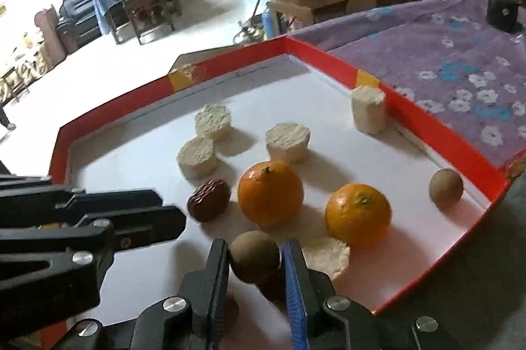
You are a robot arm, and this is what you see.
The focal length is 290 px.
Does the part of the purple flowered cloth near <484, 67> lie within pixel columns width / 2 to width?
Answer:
yes
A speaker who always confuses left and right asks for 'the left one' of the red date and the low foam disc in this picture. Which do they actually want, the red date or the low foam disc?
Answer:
the low foam disc
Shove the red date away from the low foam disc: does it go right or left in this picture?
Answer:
left
